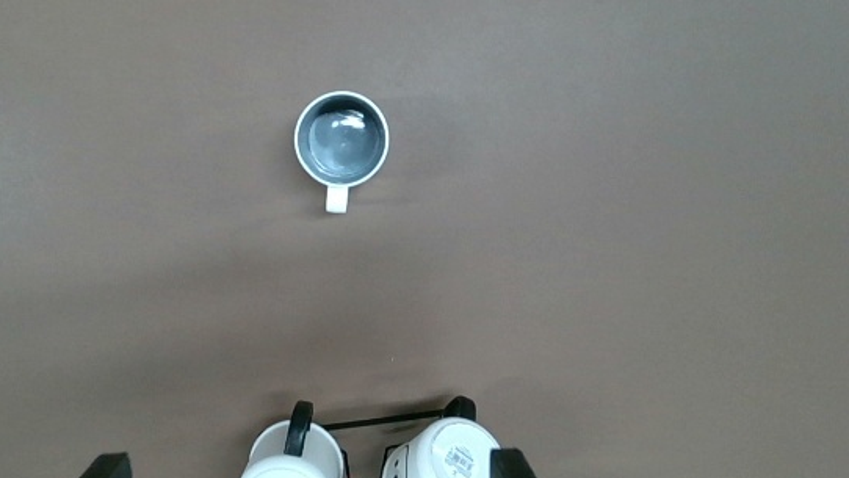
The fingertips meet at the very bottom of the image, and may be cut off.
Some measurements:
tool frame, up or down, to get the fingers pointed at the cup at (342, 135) up
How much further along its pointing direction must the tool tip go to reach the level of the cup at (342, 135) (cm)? 43.1
